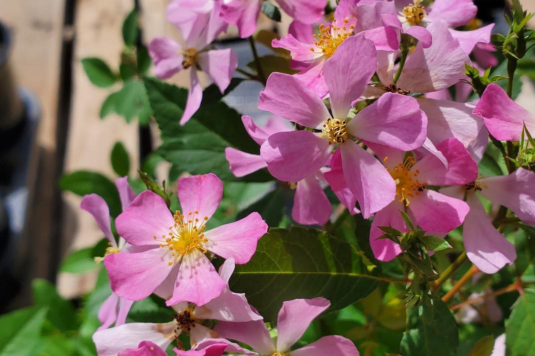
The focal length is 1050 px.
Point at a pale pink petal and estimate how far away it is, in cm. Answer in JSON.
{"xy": [348, 74], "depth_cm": 34.0}
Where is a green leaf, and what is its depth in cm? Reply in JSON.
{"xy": [302, 270], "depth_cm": 36.7}
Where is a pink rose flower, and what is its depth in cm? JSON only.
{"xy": [180, 244], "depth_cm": 35.2}
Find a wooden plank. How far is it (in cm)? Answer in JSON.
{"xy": [104, 44], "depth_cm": 91.9}
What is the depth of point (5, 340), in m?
0.499
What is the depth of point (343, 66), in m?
0.338
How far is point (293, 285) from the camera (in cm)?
36.6
